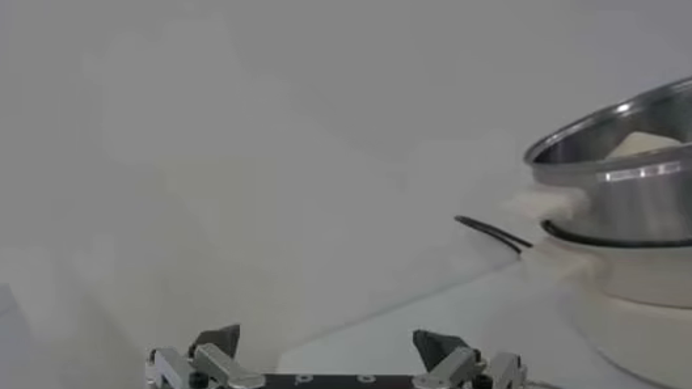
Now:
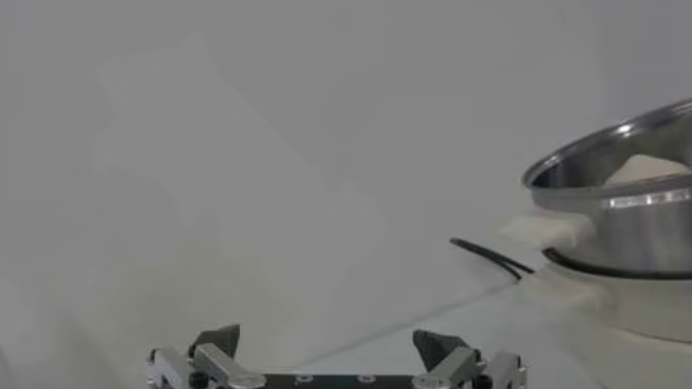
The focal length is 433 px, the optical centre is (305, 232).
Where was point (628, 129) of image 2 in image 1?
[627, 107]
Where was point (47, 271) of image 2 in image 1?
[66, 250]
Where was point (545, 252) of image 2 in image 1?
[544, 225]
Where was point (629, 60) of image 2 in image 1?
[632, 40]
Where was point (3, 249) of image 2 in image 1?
[23, 229]
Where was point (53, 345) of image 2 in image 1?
[72, 321]
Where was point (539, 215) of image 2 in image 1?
[538, 190]
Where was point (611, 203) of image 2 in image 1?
[607, 177]
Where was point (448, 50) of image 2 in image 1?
[454, 31]
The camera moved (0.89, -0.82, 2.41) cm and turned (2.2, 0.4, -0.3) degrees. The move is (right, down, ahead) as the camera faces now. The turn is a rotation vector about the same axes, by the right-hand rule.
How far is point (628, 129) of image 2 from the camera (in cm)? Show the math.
Same point in image 1: (627, 107)
Lens distortion: small
Without the rotation = (627, 107) rotated by (-2.2, -0.4, 0.3) degrees = (620, 127)
Parallax in x = 620 − 628 = -8 px, too small to triangulate
Depth by eye ≈ 47.2 cm
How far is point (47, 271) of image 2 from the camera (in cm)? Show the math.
Same point in image 1: (66, 250)
Lens distortion: small
Without the rotation = (66, 250) rotated by (-2.2, -0.4, 0.3) degrees = (61, 266)
Parallax in x = 61 − 47 = 14 px
Pixels from centre = 61 − 305 = -244 px
Depth = (focal length × move right − pixels from centre × move ahead) / parallax = (433 × 0.89 − (-244) × 2.41) / 14 = (385.37 − (-588.04)) / 14 = 973.41 / 14 = 69.5 cm
